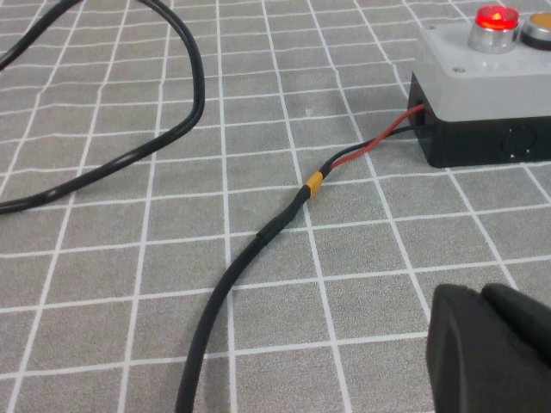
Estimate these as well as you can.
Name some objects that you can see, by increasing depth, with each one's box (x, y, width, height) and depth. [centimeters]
black cable: [175, 126, 247, 287]; 22.4 cm
black cable: [0, 0, 205, 214]; 30.9 cm

